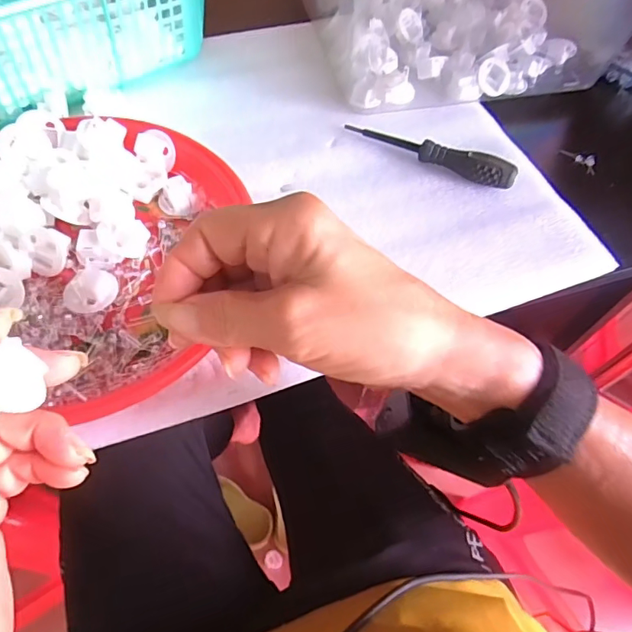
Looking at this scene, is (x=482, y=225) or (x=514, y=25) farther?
(x=514, y=25)

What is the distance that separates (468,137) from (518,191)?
0.075m

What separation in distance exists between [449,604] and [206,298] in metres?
0.281

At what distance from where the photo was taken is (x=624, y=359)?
0.916m

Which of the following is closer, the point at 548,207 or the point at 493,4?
the point at 548,207

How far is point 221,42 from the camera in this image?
0.463 meters

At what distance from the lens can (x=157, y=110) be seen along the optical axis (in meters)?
0.406

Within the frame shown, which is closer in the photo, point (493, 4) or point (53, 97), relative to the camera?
point (53, 97)

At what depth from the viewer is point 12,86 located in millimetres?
361

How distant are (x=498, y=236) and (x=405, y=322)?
22.9 cm

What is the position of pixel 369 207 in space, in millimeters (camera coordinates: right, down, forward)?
(42, -86, 377)

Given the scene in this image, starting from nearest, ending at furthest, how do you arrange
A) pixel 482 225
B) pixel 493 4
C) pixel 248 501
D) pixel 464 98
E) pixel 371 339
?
pixel 371 339, pixel 482 225, pixel 464 98, pixel 493 4, pixel 248 501

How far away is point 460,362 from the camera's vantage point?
0.182 meters

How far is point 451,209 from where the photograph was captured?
0.382m

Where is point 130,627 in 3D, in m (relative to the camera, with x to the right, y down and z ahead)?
(-0.147, 0.246, 0.379)

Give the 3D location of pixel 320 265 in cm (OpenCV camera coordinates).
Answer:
(0.2, -1.9, 17.9)

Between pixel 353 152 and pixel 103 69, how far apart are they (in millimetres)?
220

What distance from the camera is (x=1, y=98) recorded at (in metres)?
0.362

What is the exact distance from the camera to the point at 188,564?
1.362 feet

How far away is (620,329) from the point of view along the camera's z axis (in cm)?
100.4

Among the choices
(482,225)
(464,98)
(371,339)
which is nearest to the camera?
(371,339)

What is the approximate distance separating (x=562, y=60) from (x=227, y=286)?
0.453 meters

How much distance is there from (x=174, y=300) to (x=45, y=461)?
0.086 m
